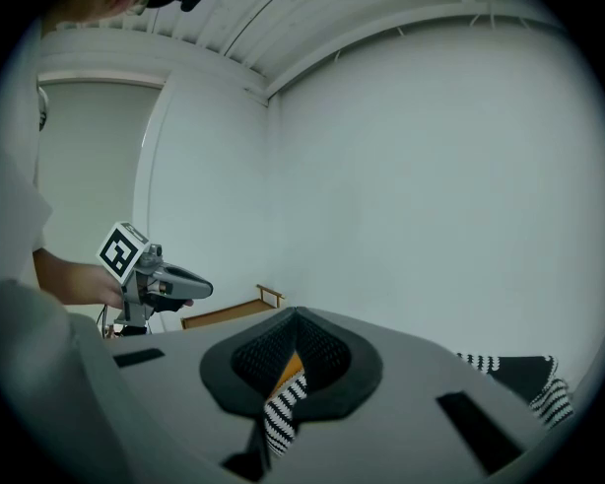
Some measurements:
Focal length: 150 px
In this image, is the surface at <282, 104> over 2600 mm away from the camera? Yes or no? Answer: No
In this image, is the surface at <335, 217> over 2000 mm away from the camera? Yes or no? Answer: No
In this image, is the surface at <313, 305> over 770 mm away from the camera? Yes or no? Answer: Yes
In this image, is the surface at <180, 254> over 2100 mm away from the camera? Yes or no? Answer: No
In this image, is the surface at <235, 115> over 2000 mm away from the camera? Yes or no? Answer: No
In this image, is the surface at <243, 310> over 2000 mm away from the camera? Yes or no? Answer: No
